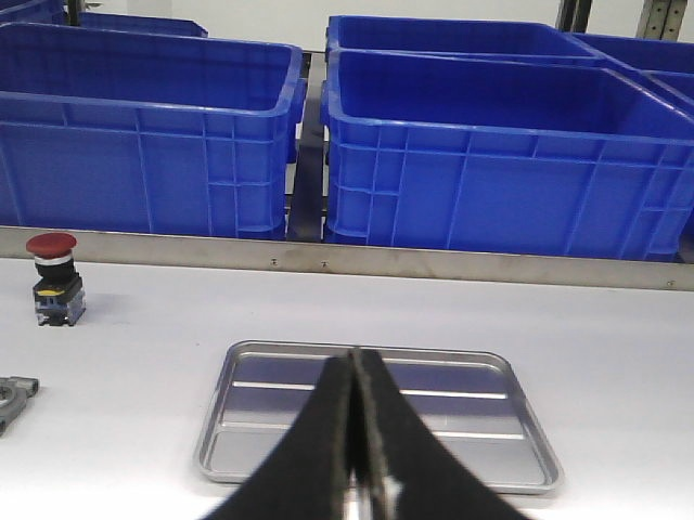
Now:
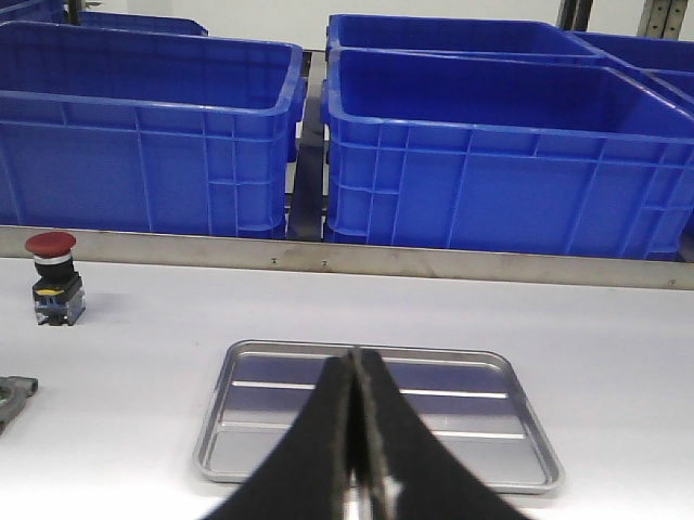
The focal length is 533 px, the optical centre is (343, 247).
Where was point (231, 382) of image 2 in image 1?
[231, 383]
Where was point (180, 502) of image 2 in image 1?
[181, 502]
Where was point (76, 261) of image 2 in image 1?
[77, 262]
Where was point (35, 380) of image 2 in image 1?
[35, 381]
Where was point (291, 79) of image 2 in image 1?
[290, 80]
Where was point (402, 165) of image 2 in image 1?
[402, 166]
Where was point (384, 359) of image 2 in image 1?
[384, 359]
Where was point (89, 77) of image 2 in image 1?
[89, 78]
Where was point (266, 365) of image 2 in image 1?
[266, 366]
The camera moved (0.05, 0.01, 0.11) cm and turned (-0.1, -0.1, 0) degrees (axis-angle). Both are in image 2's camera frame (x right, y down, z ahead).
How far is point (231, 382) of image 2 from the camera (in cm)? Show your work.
Same point in image 1: (231, 383)
Lens distortion: small
Corrected for the turn = (231, 383) rotated by (0.1, 0.1, 0) degrees = (232, 382)
Parallax in x = 232 - 231 = 1 px, too small to triangulate
Depth ~ 41.5 cm
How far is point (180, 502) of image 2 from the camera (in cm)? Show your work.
Same point in image 1: (181, 502)
Lens distortion: small
Corrected for the turn = (181, 502) rotated by (0.1, 0.1, 0) degrees = (182, 501)
Parallax in x = 182 - 180 = 2 px, too small to triangulate
Depth ~ 31.7 cm
